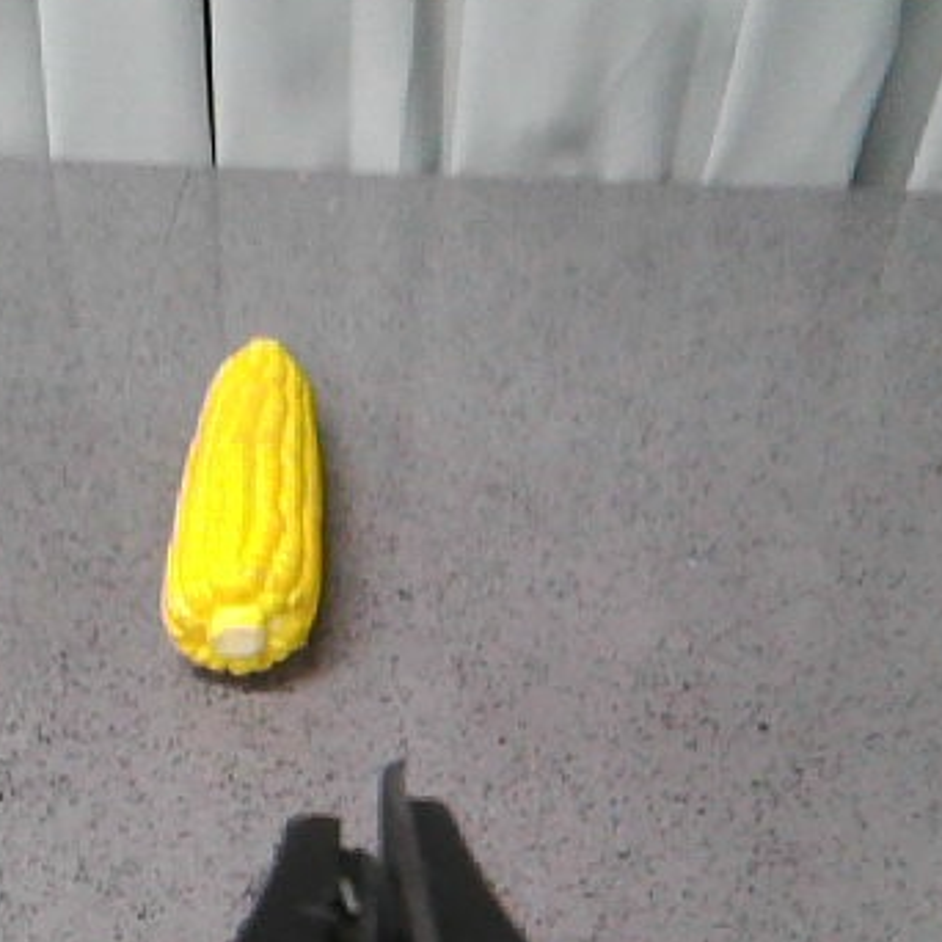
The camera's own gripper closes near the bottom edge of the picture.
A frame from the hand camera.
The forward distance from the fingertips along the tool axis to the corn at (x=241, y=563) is 28.9 centimeters.
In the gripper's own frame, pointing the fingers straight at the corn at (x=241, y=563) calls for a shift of 3.8 centimeters left and 8.0 centimeters down.
